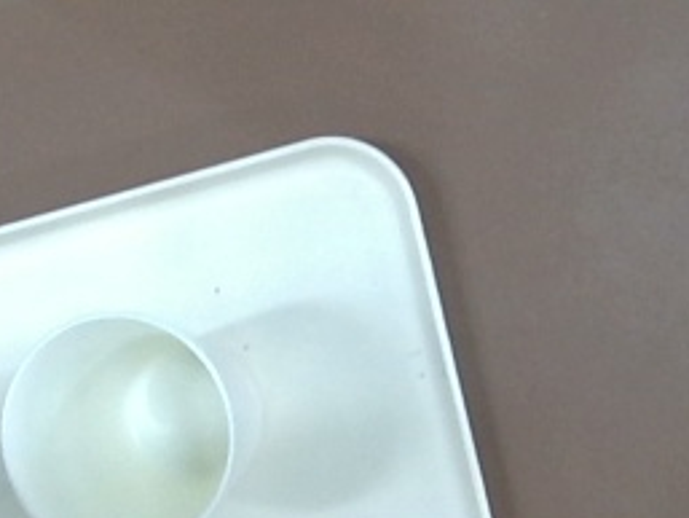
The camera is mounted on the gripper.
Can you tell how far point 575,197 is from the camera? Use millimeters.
384 mm
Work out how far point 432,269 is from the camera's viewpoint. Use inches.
15.4 in
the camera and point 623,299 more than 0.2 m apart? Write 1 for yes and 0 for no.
1
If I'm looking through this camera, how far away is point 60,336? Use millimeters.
326 mm
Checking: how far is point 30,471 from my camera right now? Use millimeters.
331 mm
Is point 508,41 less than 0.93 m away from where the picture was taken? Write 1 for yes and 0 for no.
1
